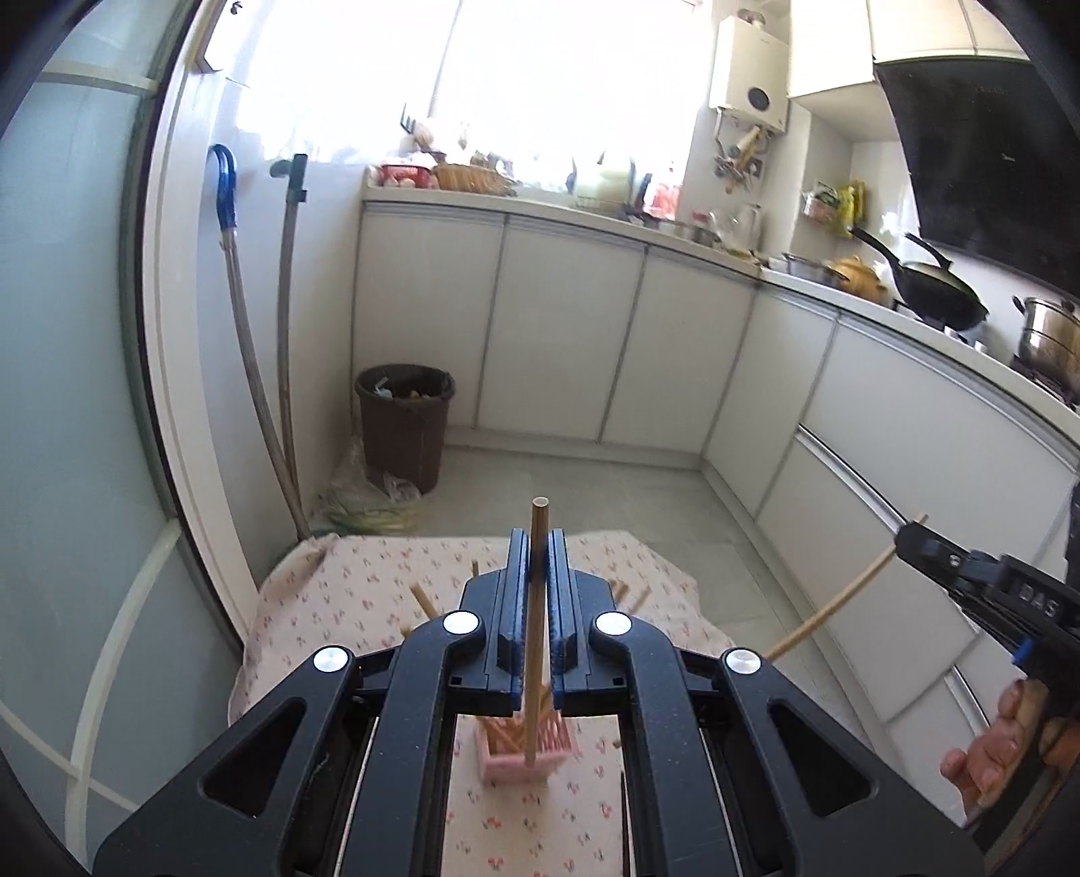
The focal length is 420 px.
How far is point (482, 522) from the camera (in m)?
1.039
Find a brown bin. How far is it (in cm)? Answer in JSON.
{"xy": [404, 421], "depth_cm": 93.1}
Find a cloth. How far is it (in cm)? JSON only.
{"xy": [379, 579], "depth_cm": 49.6}
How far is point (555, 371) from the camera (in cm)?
121.5
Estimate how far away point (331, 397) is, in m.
0.984
